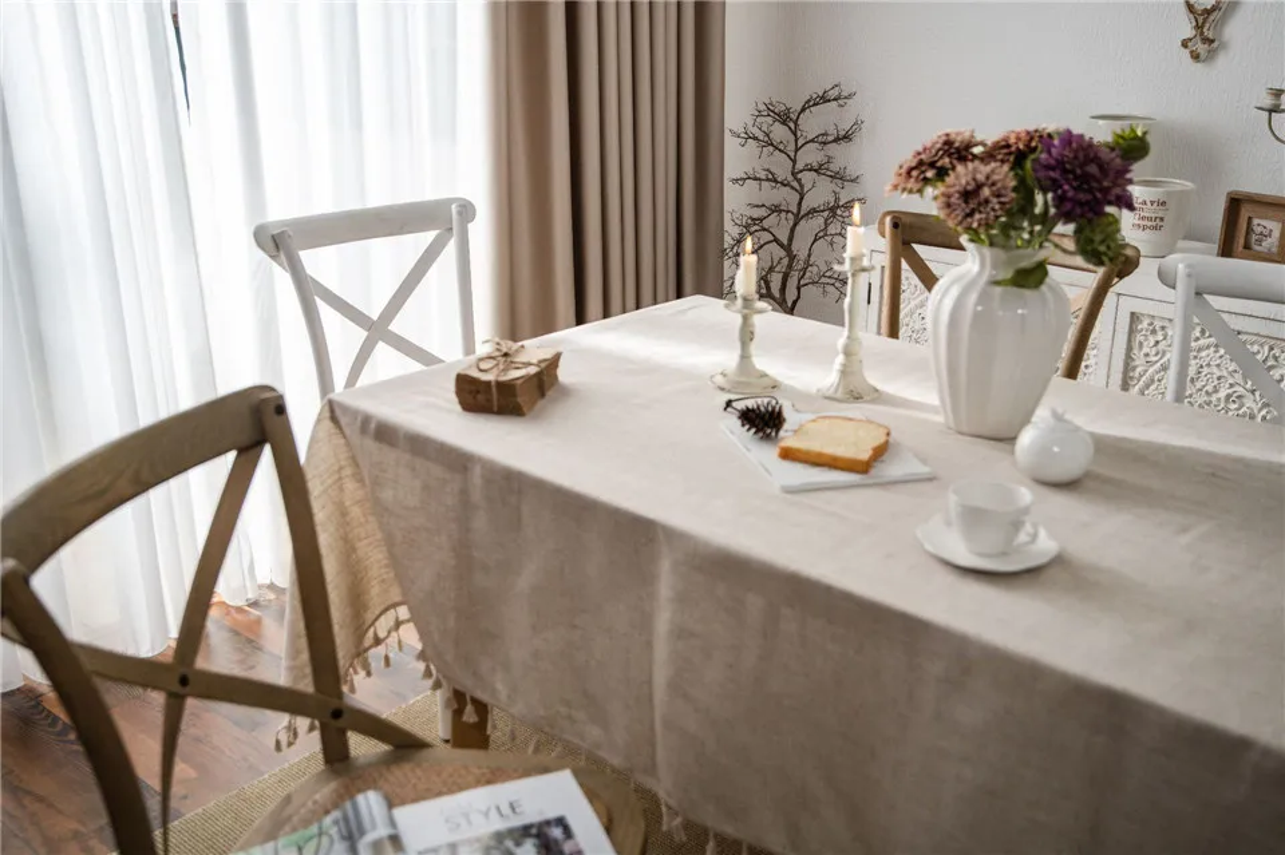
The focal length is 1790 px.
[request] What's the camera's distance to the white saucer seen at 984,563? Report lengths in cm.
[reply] approx. 179.2 cm
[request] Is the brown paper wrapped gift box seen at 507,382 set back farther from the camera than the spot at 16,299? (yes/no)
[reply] no
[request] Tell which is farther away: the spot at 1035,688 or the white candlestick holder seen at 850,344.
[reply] the white candlestick holder seen at 850,344
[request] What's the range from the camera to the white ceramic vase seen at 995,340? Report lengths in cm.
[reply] approx. 205.2 cm
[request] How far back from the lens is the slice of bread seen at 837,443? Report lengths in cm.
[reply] approx. 205.4 cm
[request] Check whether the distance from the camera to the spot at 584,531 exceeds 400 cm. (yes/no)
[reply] no
